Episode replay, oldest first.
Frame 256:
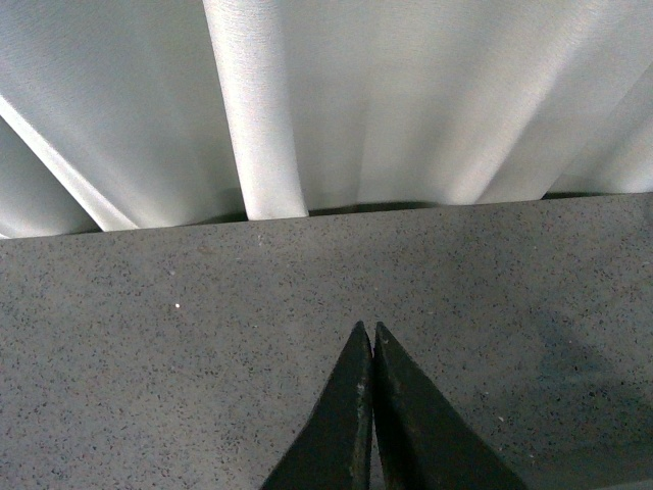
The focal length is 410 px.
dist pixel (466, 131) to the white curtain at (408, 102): 6 cm.
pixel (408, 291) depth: 34 cm.
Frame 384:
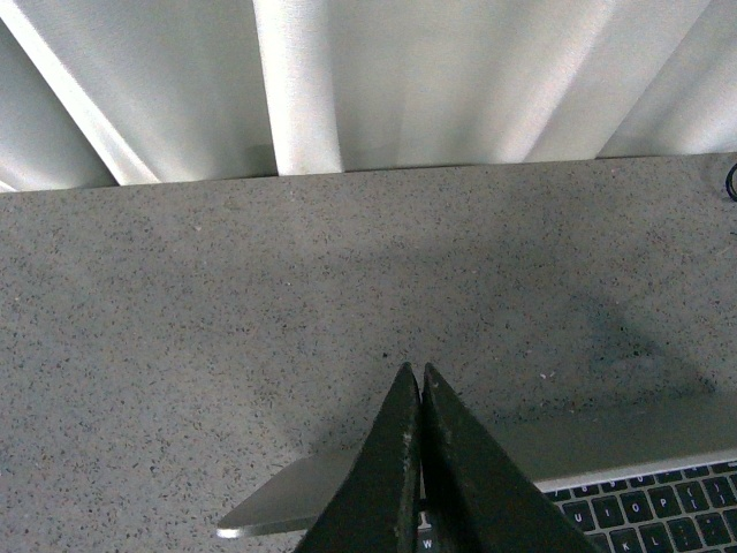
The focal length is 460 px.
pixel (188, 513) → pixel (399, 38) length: 33 cm.
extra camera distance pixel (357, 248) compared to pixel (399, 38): 5 cm.
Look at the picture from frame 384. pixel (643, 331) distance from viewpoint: 34 cm.
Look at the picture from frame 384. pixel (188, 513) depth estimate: 27 cm.
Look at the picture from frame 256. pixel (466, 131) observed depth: 33 cm.
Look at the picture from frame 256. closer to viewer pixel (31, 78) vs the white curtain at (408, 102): Pixel (31, 78).
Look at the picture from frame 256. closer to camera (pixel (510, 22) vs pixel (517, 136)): Pixel (510, 22).
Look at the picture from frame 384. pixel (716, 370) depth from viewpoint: 33 cm.
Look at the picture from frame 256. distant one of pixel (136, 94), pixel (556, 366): Pixel (556, 366).
